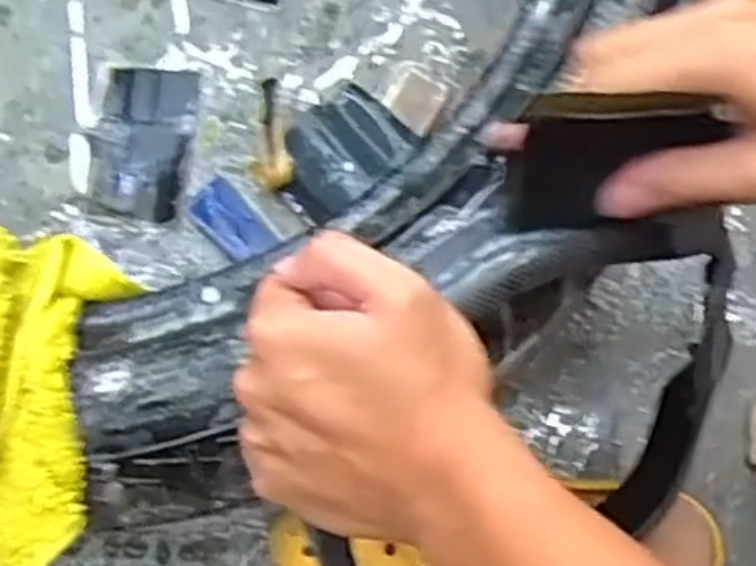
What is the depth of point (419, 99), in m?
0.674
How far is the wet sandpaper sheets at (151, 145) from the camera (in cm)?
67.6
